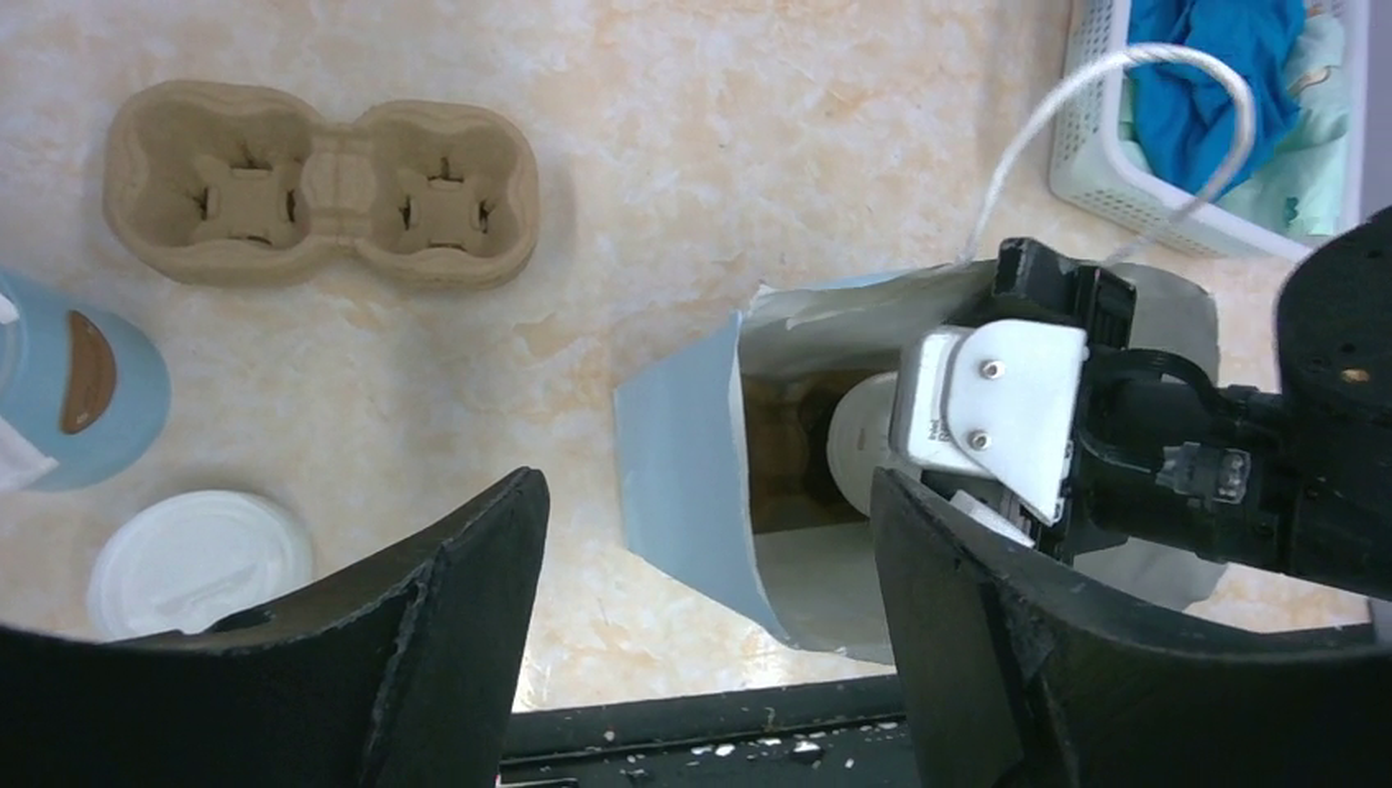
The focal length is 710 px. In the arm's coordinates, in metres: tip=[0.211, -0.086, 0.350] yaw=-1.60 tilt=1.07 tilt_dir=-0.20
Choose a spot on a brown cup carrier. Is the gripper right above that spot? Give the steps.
Brown cup carrier: at (258, 189)
Going straight down, the gripper lands at: (553, 510)
Offset right in the image ≈ -0.181 m
Offset up in the image ≈ 0.185 m
Image right, in the arm's axes = (cos(yaw), sin(yaw)) = (cos(-1.60), sin(-1.60)) = (-0.029, -1.000)
Image up, in the arm's axes = (-sin(yaw), cos(yaw)) = (1.000, -0.029)
Move = offset right · image right + offset up · image up = -0.181 · (-0.029, -1.000) + 0.185 · (1.000, -0.029) = (0.190, 0.176) m
Goal = tip + move = (0.211, -0.086) + (0.190, 0.176) = (0.401, 0.090) m
Distance to move = √(0.190² + 0.176²) = 0.259 m
Lined up (within 0.02 m)? 0.259 ≥ 0.02, so no
